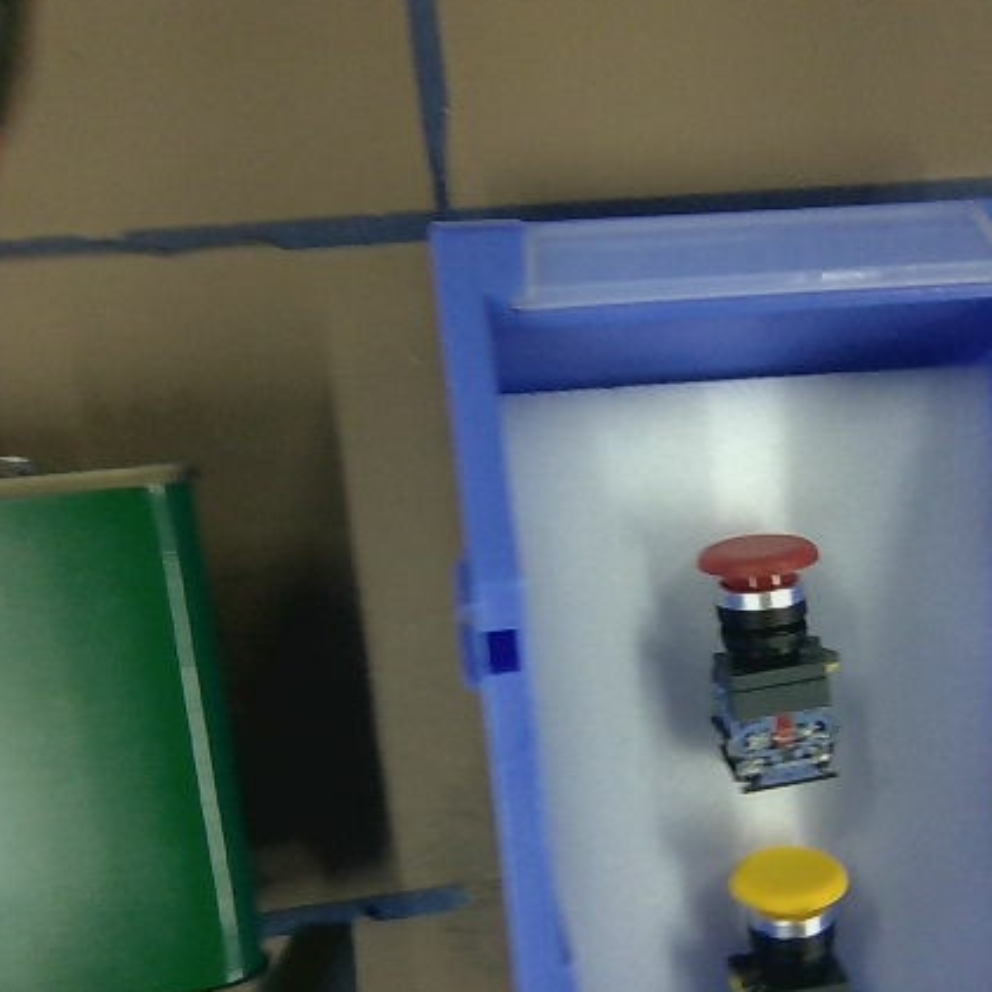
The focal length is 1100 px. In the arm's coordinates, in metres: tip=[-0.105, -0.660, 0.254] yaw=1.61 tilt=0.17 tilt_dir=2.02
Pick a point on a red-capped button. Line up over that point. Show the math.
Red-capped button: pixel (762, 561)
Going straight down, the gripper lands at: (545, 697)
Offset right in the picture ≈ 0.065 m
Offset up in the picture ≈ 0.044 m
Picture right, in the arm's axes = (cos(yaw), sin(yaw)) = (cos(1.61), sin(1.61)) = (-0.039, 0.999)
Picture up, in the arm's axes = (-sin(yaw), cos(yaw)) = (-0.999, -0.039)
Move = offset right × picture right + offset up × picture up = 0.065 × (-0.039, 0.999) + 0.044 × (-0.999, -0.039) = (-0.046, 0.063) m
Goal = tip + move = (-0.105, -0.660) + (-0.046, 0.063) = (-0.151, -0.597) m
Length of the move = √((-0.046)² + 0.063²) = 0.078 m
Lined up already (within 0.02 m)? 0.078 ≥ 0.02, so no
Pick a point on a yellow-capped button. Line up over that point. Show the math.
Yellow-capped button: pixel (788, 884)
Going straight down, the gripper lands at: (545, 697)
Offset right in the picture ≈ 0.078 m
Offset up in the picture ≈ -0.064 m
Picture right, in the arm's axes = (cos(yaw), sin(yaw)) = (cos(1.61), sin(1.61)) = (-0.039, 0.999)
Picture up, in the arm's axes = (-sin(yaw), cos(yaw)) = (-0.999, -0.039)
Move = offset right × picture right + offset up × picture up = 0.078 × (-0.039, 0.999) + (-0.064) × (-0.999, -0.039) = (0.061, 0.080) m
Goal = tip + move = (-0.105, -0.660) + (0.061, 0.080) = (-0.044, -0.580) m
Length of the move = √(0.061² + 0.080²) = 0.101 m
Lined up already (within 0.02 m)? 0.101 ≥ 0.02, so no
